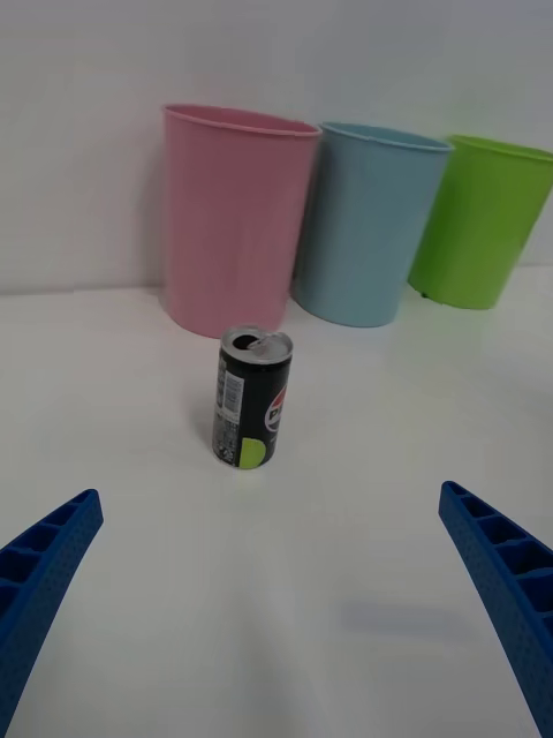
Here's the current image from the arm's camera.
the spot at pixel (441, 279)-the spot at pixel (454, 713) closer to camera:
spot at pixel (454, 713)
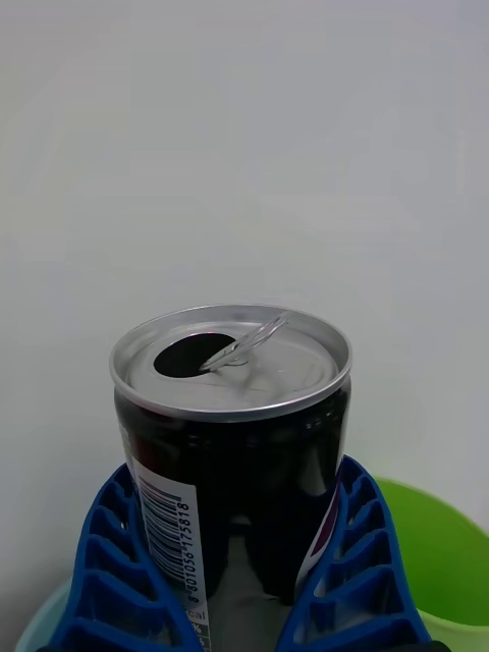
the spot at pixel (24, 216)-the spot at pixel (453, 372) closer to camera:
spot at pixel (24, 216)
